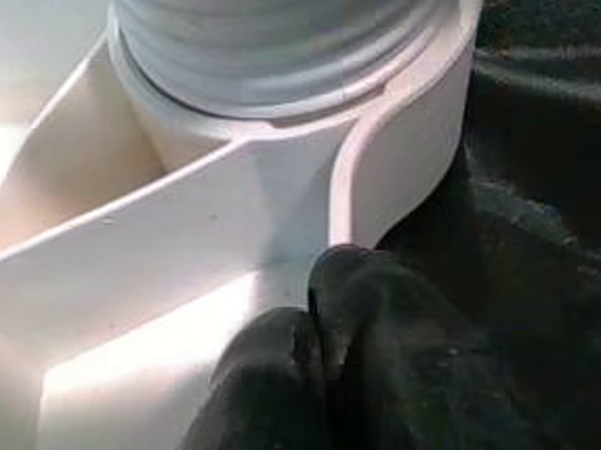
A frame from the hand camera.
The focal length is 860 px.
the point at (354, 219) distance from viewpoint - 13.5 cm
the point at (206, 200) distance from viewpoint - 13.7 cm
the point at (341, 64) distance from viewpoint - 12.3 cm
